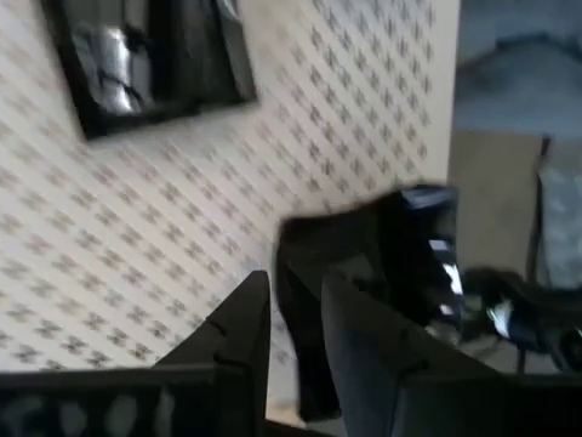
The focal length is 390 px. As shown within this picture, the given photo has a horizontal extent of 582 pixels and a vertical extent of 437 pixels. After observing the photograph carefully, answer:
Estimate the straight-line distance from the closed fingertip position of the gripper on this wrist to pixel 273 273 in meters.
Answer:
0.068

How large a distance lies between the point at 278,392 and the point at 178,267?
0.081m

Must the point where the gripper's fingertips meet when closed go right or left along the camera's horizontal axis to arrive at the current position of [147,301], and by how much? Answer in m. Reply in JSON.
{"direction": "left", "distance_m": 0.061}

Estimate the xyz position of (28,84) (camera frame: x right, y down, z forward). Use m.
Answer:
(-0.087, -0.045, 0.124)

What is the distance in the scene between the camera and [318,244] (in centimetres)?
15.5

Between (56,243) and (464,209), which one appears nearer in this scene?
(56,243)

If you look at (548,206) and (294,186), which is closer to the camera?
(294,186)

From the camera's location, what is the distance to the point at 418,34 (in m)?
0.194

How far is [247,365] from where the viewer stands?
2.35 inches

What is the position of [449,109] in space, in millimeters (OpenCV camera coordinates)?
(82, -57, 210)

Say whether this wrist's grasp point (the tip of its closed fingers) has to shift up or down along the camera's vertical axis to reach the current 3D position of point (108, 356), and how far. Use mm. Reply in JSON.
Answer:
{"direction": "down", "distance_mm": 35}

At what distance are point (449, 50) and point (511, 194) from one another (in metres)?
1.728

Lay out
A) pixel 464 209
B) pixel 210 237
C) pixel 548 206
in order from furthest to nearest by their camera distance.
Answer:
pixel 548 206
pixel 464 209
pixel 210 237

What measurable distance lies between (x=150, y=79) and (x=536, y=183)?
1.986m

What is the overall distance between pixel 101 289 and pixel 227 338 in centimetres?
9.9

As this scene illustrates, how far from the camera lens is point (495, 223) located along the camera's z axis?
1703 mm

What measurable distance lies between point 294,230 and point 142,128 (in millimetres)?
72

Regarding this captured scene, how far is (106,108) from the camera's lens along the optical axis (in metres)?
0.119

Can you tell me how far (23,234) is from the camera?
0.428ft

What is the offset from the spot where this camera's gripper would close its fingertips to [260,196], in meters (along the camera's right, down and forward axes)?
(-0.016, -0.030, 0.060)

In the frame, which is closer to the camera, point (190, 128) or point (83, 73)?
point (83, 73)

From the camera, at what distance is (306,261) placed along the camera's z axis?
0.151m

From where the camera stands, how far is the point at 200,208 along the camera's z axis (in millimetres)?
158

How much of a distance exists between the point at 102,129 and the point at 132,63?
2.3 cm

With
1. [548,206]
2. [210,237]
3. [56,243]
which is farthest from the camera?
[548,206]

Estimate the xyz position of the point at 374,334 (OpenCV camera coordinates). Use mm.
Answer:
(15, 21, 73)

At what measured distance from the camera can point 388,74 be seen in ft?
0.623
